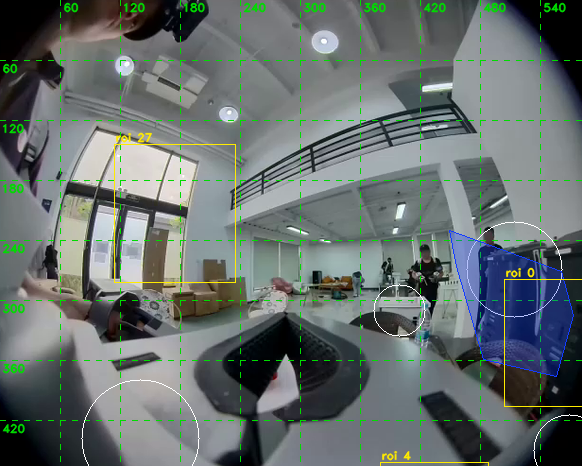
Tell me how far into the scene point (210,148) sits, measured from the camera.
Around 362 cm.
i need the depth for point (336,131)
Estimated at 249 cm.
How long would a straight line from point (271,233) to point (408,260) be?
approx 541 cm
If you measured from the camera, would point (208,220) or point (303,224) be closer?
It looks like point (208,220) is nearer.
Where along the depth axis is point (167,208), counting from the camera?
About 291 cm from the camera.
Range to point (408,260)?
The camera is 453 cm from point (408,260).
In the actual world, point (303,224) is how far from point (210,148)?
369 cm
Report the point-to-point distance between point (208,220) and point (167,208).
~111 cm
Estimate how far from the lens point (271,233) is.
About 531 cm from the camera.
